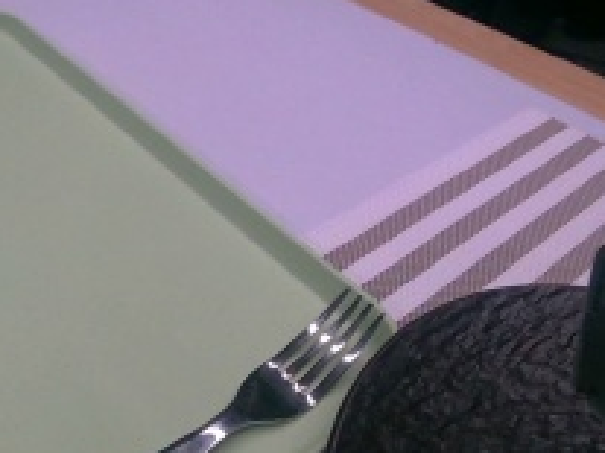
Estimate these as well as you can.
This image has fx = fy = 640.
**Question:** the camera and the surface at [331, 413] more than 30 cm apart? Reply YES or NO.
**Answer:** NO

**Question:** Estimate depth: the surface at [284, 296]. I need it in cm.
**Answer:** 26.6

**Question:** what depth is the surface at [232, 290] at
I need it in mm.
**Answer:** 265

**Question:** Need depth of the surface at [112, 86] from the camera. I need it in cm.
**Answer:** 38.9

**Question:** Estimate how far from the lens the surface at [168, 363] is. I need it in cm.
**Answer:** 23.3

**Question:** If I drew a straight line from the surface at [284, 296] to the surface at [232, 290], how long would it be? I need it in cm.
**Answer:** 2.2

